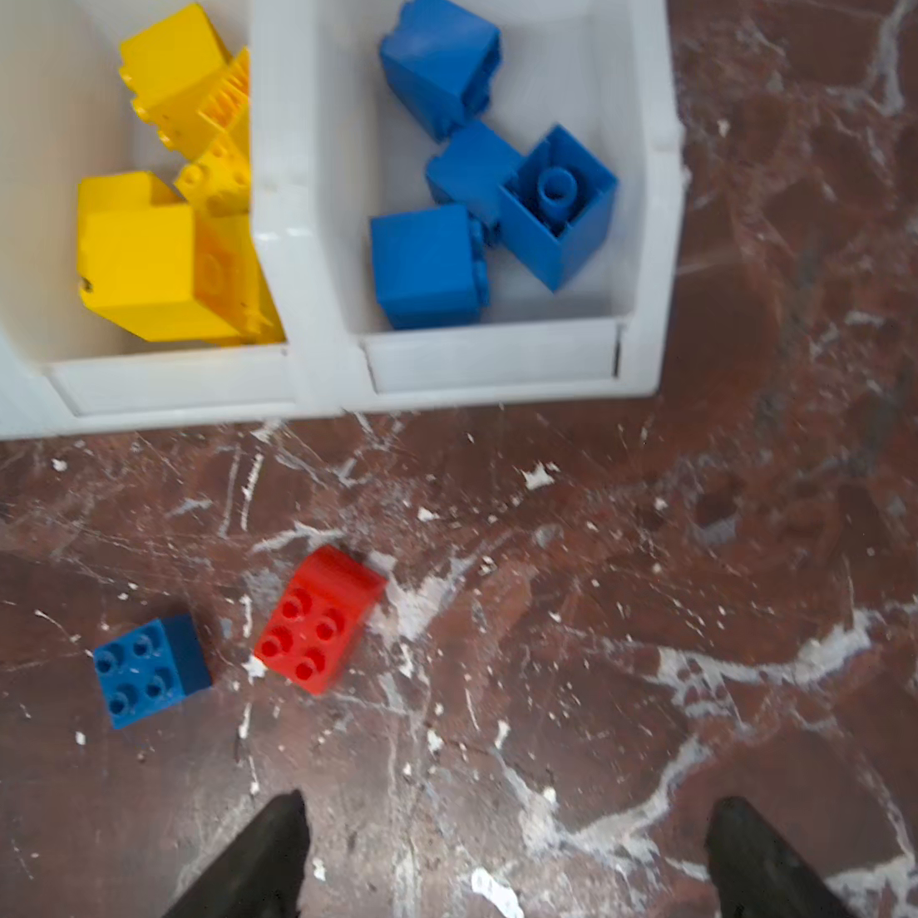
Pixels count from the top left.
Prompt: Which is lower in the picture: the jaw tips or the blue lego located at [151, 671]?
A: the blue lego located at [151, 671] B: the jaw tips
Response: B

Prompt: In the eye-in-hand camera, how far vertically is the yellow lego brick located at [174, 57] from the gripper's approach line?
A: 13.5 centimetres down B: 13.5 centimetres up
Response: B

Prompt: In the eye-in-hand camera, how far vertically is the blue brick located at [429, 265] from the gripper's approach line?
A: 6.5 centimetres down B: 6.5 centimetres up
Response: B

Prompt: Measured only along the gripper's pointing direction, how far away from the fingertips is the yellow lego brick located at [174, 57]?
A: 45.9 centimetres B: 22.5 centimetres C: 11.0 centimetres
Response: B

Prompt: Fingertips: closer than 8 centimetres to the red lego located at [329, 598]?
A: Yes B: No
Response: B

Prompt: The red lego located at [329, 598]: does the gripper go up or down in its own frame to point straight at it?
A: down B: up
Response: A

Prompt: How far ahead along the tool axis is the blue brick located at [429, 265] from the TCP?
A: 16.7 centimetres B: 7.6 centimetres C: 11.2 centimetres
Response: A

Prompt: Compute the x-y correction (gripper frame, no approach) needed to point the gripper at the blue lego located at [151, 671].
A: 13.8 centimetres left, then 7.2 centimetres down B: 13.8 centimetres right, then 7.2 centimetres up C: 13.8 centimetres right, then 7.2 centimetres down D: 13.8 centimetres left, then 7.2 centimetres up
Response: A

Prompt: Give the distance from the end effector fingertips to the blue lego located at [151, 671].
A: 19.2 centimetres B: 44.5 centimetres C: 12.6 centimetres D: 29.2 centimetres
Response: A

